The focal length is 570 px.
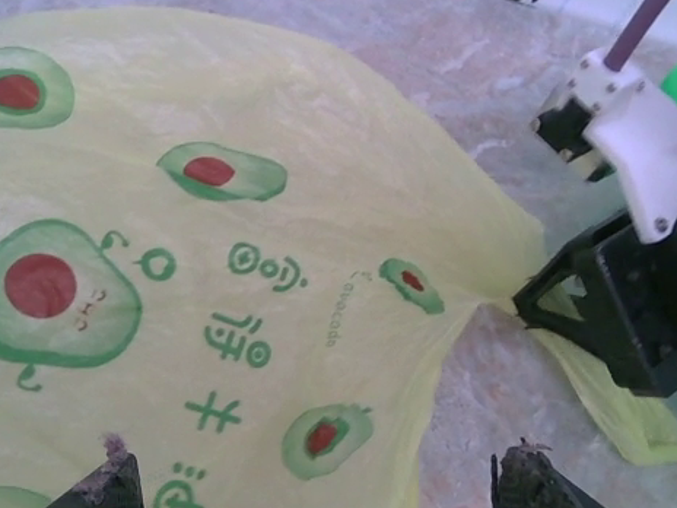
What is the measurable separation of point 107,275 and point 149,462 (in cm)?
8.5

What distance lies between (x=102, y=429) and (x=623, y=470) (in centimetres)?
26.5

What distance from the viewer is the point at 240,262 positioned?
281 mm

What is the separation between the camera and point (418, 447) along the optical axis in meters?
0.260

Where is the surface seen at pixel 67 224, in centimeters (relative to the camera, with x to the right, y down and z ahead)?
(-12.4, -1.4, 25.7)

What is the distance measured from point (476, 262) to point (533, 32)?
0.992 feet

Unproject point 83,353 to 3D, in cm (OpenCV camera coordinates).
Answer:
(-11.1, 4.3, 24.1)

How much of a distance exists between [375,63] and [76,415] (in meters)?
0.338

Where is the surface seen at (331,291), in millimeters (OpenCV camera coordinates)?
(-4, 19, 290)

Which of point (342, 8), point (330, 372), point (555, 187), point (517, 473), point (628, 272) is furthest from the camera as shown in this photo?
point (342, 8)

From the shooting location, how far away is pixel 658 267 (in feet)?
0.757

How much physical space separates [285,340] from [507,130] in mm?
266

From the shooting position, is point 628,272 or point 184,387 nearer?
point 628,272

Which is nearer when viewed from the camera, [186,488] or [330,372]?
[186,488]

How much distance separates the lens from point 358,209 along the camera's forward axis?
0.318 meters

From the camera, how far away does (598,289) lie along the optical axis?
23.0 centimetres

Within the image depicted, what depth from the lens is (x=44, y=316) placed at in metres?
0.241

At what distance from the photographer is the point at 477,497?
0.277 meters

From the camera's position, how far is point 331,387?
0.882ft

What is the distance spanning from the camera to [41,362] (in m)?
0.234

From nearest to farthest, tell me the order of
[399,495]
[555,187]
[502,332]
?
[399,495] < [502,332] < [555,187]

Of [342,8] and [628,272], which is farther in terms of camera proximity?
[342,8]

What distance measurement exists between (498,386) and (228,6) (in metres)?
0.346
